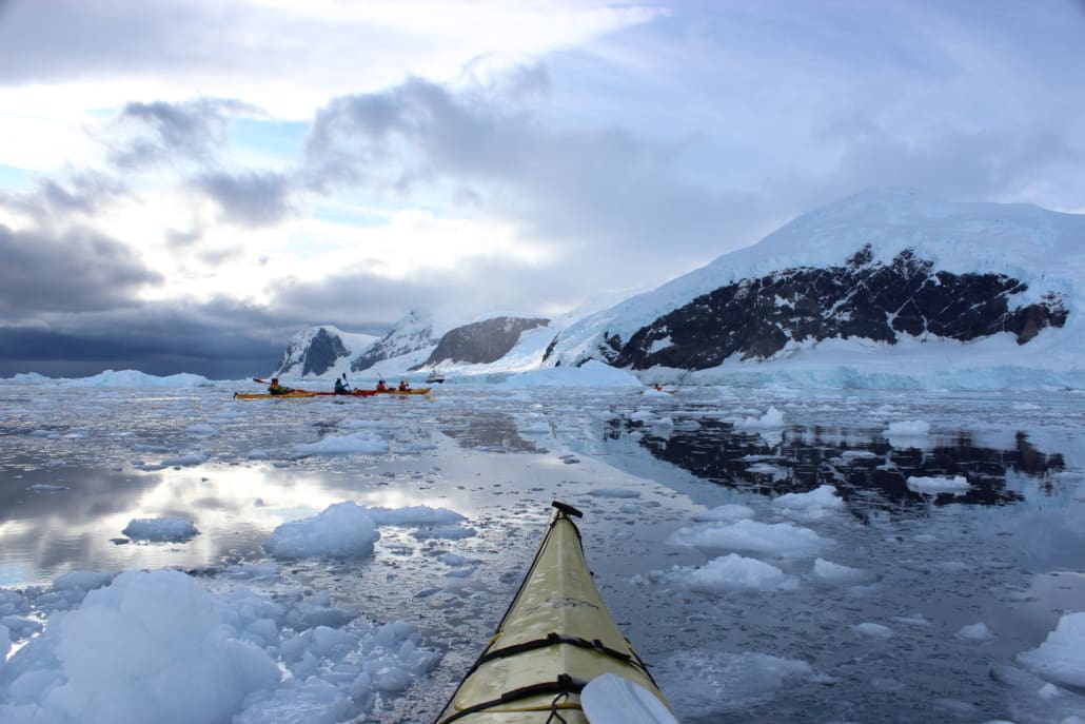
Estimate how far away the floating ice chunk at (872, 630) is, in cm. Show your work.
Edges: (853, 626), (893, 634)
True size ≈ 26.1 cm
Size in pixels = sqrt((893 - 853)^2 + (634 - 626)^2) = 41 px
Focal length ≈ 670 px
Distance = focal length * true size / size in pixels = 670 * 26.1 / 41 = 426.5 cm
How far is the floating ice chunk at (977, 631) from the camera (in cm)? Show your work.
Edges: (958, 635), (989, 629)
True size ≈ 19.9 cm
Size in pixels = sqrt((989 - 958)^2 + (635 - 629)^2) = 32 px
Distance = focal length * true size / size in pixels = 670 * 19.9 / 32 = 416.7 cm
